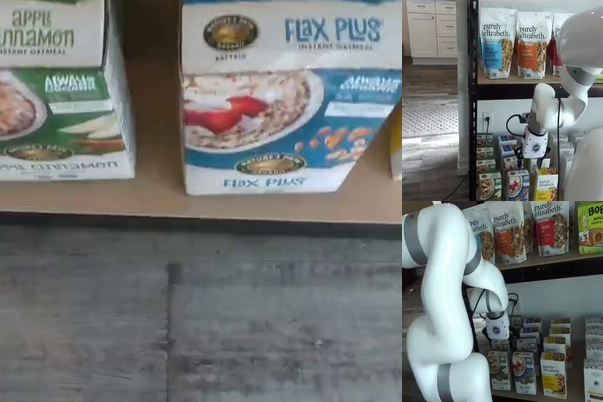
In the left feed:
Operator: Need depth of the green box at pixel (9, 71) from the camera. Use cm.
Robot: The green box at pixel (9, 71) sits about 35.9 centimeters away.
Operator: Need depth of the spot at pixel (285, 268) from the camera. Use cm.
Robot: The spot at pixel (285, 268) sits about 61.6 centimeters away.
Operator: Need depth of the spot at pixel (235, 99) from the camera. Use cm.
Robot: The spot at pixel (235, 99) sits about 37.9 centimeters away.
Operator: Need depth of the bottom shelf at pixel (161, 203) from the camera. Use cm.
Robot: The bottom shelf at pixel (161, 203) sits about 55.1 centimeters away.
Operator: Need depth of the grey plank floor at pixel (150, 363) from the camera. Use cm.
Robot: The grey plank floor at pixel (150, 363) sits about 59.7 centimeters away.
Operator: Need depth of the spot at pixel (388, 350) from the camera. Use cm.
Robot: The spot at pixel (388, 350) sits about 60.0 centimeters away.
